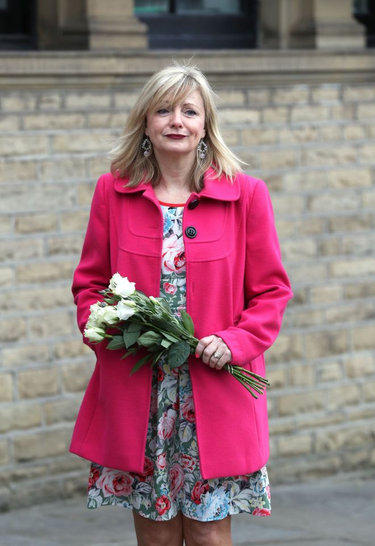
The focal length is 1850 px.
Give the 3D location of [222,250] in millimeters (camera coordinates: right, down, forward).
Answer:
(118, -76, 6230)

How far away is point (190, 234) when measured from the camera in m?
6.19

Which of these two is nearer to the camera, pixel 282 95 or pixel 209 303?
pixel 209 303

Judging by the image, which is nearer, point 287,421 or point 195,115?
point 195,115

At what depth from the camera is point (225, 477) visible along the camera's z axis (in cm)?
628

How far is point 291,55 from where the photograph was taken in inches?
452

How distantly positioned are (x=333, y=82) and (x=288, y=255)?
1150 mm

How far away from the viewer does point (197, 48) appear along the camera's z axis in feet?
39.4

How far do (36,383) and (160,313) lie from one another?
450cm

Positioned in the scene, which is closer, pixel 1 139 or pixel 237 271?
pixel 237 271

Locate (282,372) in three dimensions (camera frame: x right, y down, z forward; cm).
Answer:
(60, 63, 1169)

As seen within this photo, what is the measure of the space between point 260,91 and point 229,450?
5473 mm

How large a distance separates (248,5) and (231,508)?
21.7 ft

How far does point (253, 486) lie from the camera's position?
640 centimetres

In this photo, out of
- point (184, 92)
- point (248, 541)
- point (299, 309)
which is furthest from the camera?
point (299, 309)

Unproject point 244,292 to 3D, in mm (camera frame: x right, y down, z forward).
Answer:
(200, 69, 6466)

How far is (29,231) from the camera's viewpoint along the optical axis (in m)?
10.2

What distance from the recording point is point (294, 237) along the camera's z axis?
11.7m

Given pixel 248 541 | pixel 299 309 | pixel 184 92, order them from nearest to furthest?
pixel 184 92
pixel 248 541
pixel 299 309

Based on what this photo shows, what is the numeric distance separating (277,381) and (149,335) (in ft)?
19.0

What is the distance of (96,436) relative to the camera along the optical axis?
6440 millimetres

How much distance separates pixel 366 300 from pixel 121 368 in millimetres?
6040

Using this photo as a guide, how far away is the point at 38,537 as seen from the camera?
9.80 meters
